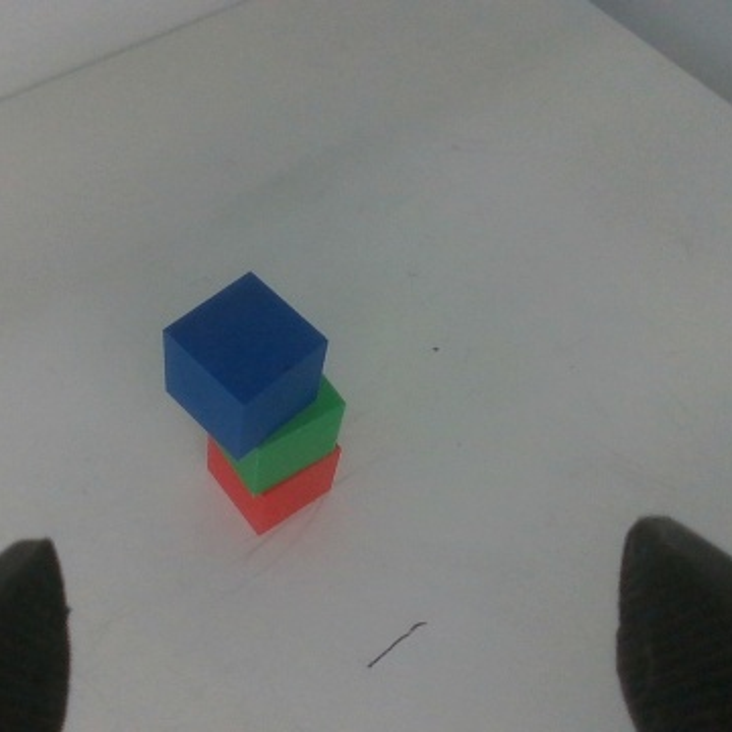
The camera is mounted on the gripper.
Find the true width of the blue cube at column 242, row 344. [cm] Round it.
About 7 cm.
